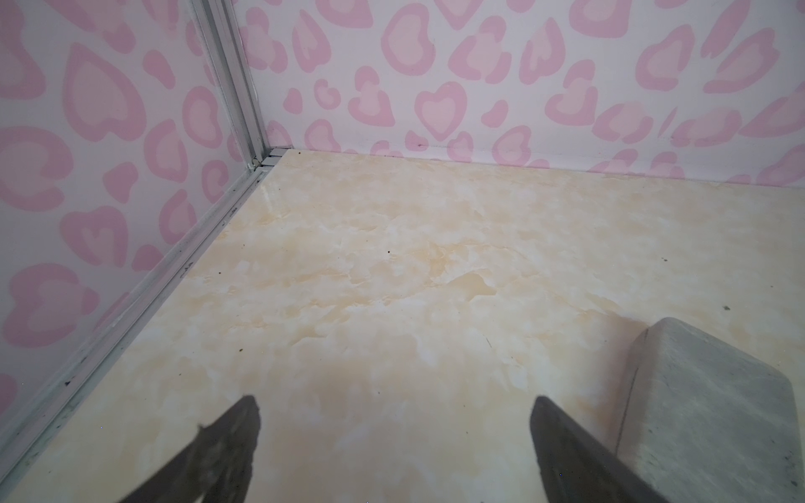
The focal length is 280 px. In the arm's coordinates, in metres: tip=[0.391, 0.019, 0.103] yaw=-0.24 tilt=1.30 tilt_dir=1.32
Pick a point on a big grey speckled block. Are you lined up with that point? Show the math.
Big grey speckled block: pixel (705, 409)
Going straight down, the gripper lands at: (386, 482)
Gap right in the picture ~ 0.176 m
Gap up in the picture ~ 0.022 m
Picture right, in the arm's axes = (cos(yaw), sin(yaw)) = (cos(-0.24), sin(-0.24)) = (0.971, -0.238)
Picture up, in the arm's axes = (-sin(yaw), cos(yaw)) = (0.238, 0.971)
Move = gap right * picture right + gap up * picture up = 0.176 * (0.971, -0.238) + 0.022 * (0.238, 0.971) = (0.176, -0.021) m
Target = tip + move = (0.391, 0.019) + (0.176, -0.021) = (0.567, -0.002) m
Distance to move = sqrt(0.176**2 + (-0.021)**2) = 0.177 m
Lined up (within 0.02 m)? 0.177 >= 0.02, so no
